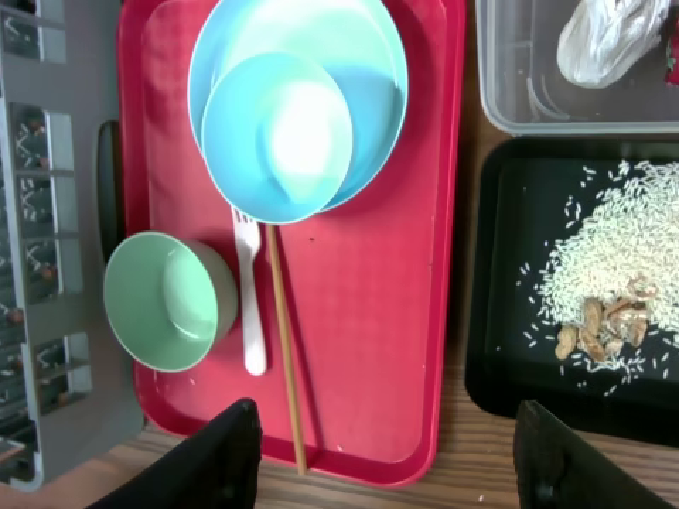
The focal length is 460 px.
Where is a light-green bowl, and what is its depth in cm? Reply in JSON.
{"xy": [169, 276], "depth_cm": 42.1}
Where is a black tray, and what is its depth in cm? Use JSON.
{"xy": [671, 412], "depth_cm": 31.3}
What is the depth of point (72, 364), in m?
0.395
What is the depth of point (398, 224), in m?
0.354
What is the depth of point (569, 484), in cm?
6.7
